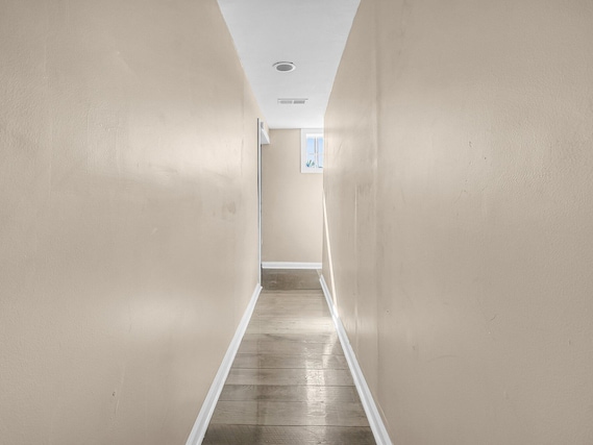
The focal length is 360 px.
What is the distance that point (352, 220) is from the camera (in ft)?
8.59

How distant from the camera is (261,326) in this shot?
335 cm

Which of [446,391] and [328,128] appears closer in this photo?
[446,391]

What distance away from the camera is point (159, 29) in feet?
4.12

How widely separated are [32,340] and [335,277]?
10.8 ft

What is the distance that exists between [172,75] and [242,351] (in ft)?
6.97

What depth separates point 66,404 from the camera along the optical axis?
2.43 ft

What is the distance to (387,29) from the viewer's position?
1.61 metres

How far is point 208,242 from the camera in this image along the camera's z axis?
197 centimetres

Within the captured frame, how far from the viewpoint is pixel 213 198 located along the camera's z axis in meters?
2.06

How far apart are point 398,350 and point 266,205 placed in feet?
16.8

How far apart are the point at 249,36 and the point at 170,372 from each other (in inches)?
97.0

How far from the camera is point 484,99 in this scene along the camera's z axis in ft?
2.72

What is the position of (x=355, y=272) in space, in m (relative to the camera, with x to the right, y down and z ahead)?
(0.41, 0.35, 2.49)

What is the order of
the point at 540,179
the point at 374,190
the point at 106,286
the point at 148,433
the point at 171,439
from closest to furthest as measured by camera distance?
the point at 540,179 < the point at 106,286 < the point at 148,433 < the point at 171,439 < the point at 374,190

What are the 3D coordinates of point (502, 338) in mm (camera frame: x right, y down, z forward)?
(427, 240, 754)

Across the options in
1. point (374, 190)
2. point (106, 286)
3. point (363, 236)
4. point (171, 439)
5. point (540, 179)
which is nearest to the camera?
point (540, 179)

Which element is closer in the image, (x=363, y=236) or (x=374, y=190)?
(x=374, y=190)

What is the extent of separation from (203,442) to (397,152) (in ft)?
5.37

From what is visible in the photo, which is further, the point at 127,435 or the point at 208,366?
the point at 208,366

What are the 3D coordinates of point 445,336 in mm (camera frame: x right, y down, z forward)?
(427, 326, 1038)

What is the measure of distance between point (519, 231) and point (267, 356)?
2311 mm

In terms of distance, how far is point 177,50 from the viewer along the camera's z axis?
1.44m
